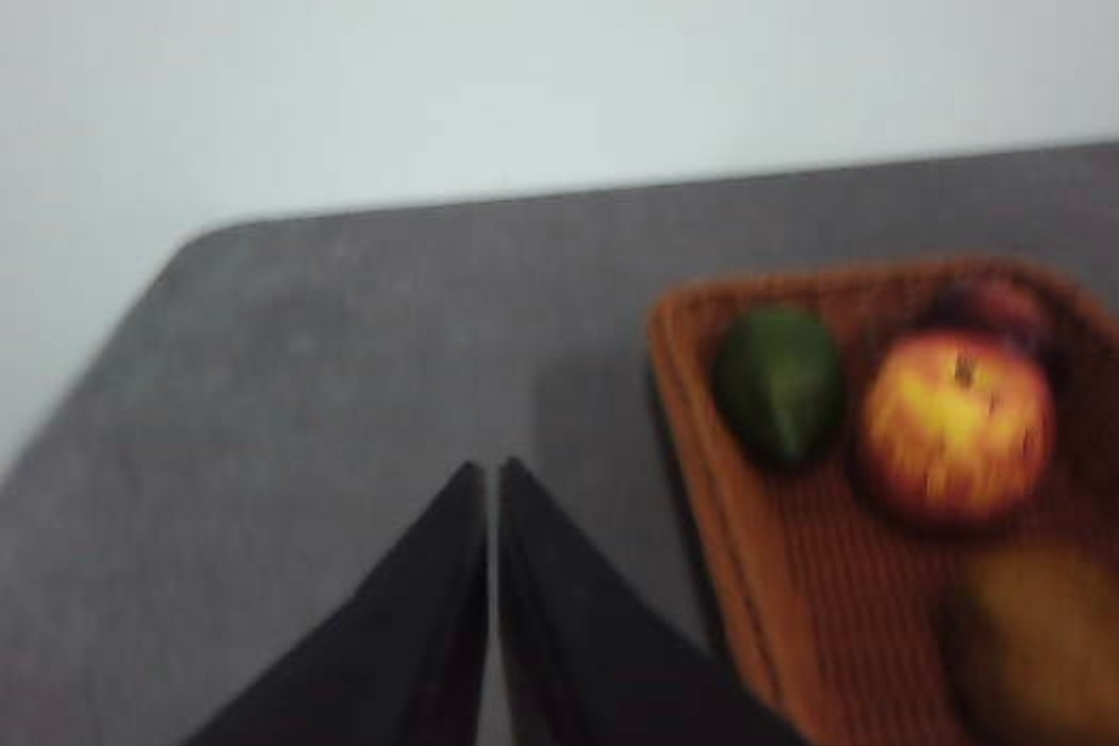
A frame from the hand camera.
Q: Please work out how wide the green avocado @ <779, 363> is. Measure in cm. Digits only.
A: 5.4
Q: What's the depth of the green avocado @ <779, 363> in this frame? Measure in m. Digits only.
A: 0.412
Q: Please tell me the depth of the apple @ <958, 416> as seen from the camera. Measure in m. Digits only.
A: 0.350
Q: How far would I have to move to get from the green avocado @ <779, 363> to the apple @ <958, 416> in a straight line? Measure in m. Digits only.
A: 0.078
